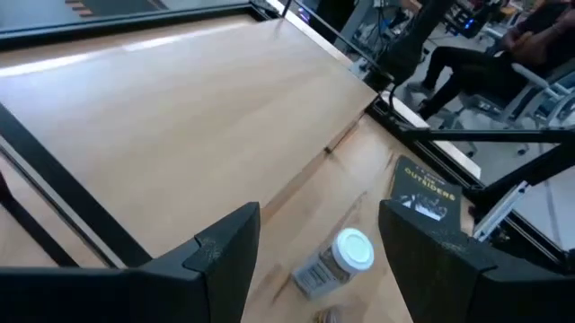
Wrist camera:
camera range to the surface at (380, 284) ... 420mm
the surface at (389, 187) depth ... 566mm
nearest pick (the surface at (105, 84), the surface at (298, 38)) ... the surface at (105, 84)
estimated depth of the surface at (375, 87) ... 664mm
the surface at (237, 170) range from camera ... 246mm
